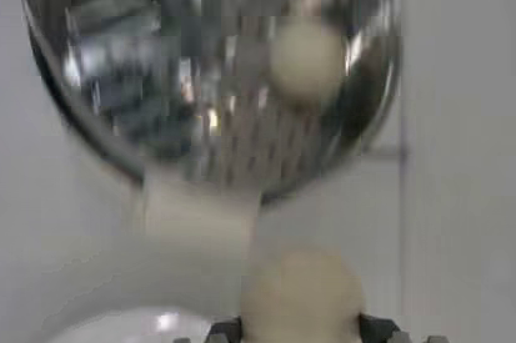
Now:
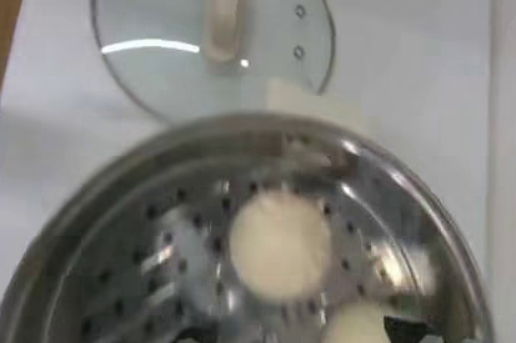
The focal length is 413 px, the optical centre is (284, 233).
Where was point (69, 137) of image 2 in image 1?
out of view
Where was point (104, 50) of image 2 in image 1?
out of view
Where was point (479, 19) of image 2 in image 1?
out of view
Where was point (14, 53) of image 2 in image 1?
out of view
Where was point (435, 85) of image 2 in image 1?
out of view
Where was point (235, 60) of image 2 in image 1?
out of view
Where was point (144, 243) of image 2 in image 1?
out of view
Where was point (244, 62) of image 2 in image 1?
out of view
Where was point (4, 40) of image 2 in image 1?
out of view
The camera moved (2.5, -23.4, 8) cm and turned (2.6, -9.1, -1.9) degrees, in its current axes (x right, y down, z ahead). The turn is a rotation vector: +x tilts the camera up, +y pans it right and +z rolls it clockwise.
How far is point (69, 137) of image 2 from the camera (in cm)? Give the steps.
In image 1: out of view, so can't triangulate
Depth ≈ 42.9 cm
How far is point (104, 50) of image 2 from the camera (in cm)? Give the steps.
In image 1: out of view, so can't triangulate
Depth ≈ 45.0 cm
